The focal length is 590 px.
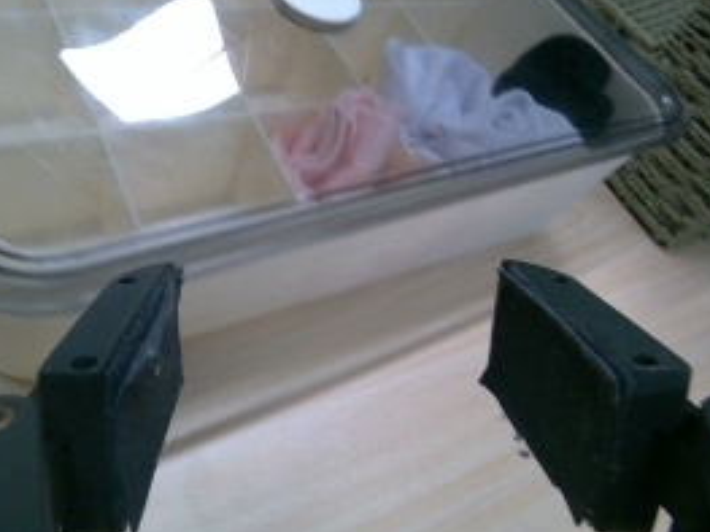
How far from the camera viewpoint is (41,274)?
123mm

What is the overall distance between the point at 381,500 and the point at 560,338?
14.4 centimetres

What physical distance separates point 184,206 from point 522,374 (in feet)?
0.594

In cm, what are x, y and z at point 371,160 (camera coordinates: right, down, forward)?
(0.5, -4.0, 22.4)

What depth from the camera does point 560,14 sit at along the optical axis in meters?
0.300

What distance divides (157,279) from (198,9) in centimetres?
19.4

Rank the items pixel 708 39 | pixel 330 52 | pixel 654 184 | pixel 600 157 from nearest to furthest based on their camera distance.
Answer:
1. pixel 600 157
2. pixel 330 52
3. pixel 708 39
4. pixel 654 184

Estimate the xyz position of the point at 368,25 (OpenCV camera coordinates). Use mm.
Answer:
(6, -124, 306)

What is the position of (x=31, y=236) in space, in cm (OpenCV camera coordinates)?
(-12.1, -1.1, 20.6)

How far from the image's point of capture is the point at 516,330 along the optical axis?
96 millimetres

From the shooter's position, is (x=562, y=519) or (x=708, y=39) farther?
(x=708, y=39)

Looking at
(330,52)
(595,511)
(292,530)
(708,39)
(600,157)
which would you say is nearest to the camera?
(595,511)

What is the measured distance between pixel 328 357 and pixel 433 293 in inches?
2.54

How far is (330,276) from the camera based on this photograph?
0.744 ft

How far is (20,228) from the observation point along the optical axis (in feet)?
0.668

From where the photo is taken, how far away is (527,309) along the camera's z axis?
9.2cm

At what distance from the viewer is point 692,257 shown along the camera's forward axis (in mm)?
362

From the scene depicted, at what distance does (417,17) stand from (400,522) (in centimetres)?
24.7

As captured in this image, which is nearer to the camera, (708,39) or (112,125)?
(112,125)

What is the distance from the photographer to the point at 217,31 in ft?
0.811

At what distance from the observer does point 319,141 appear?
0.229 meters

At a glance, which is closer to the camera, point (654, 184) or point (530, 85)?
point (530, 85)

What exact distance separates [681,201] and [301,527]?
0.274 m
